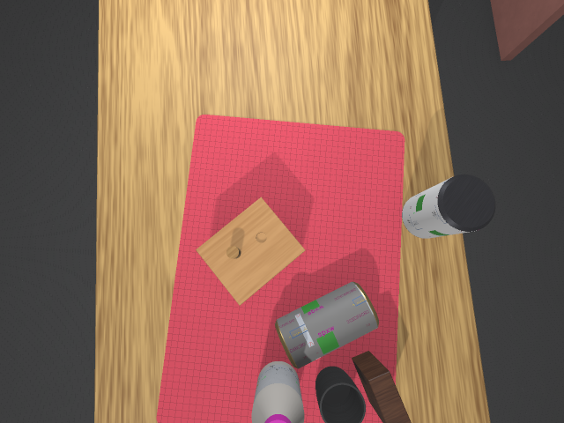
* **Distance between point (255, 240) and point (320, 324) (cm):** 13.1
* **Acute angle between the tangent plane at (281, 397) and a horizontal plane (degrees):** 62
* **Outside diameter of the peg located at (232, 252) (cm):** 1.5
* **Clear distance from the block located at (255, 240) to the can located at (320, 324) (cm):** 4.6
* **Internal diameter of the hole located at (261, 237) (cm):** 1.3
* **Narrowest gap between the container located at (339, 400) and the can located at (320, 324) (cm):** 2.3
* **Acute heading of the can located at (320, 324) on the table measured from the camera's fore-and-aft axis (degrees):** 61
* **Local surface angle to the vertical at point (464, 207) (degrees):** 90
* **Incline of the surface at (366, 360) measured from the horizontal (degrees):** 90
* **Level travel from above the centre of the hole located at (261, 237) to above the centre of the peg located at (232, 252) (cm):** 3.7
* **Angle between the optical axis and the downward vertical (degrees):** 8
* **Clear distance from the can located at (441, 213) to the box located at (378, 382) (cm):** 17.5
